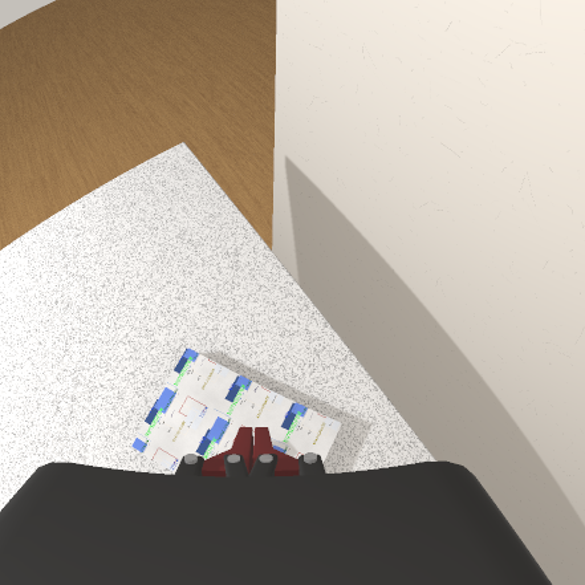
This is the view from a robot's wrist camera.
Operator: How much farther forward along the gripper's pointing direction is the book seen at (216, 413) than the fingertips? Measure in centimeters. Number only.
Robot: 27.5
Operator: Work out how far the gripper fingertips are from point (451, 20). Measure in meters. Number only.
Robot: 0.434
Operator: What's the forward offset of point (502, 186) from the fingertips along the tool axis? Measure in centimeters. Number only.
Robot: 26.8
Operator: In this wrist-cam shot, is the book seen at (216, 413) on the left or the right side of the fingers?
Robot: left
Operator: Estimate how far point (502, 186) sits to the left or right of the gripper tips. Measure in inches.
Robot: 11.3 right
